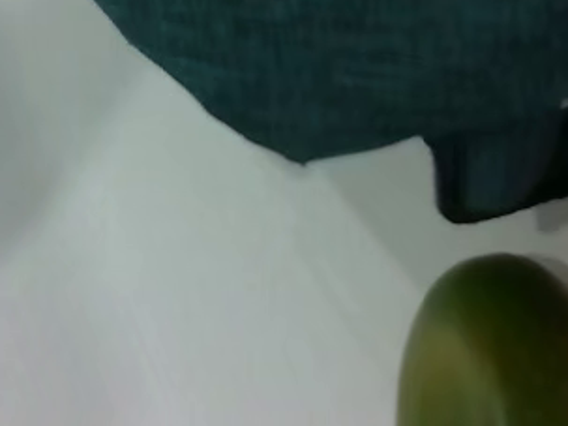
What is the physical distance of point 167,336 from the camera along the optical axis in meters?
0.25

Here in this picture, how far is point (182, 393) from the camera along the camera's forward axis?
0.812 ft

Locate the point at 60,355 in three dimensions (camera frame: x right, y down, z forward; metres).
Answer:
(-0.050, 0.032, 0.257)

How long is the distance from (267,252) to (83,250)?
45 mm

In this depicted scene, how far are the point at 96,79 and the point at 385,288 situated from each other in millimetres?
89

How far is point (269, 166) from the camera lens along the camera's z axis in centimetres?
25.6

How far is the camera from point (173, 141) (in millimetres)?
264

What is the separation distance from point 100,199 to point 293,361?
0.200 ft

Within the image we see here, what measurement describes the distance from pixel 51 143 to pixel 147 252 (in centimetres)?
3.9

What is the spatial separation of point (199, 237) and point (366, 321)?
0.142 feet

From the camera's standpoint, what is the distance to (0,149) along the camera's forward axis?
27.6 centimetres

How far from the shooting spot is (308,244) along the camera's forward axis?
0.25 meters

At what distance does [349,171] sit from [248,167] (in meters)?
0.02

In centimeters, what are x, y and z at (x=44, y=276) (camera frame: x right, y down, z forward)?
(-5.6, 1.5, 26.4)

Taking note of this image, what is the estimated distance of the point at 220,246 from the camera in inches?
9.98

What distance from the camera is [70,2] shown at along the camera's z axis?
0.930 ft

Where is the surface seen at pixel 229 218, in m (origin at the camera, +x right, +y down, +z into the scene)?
(-0.012, 0.001, 0.255)

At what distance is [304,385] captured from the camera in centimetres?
24.0
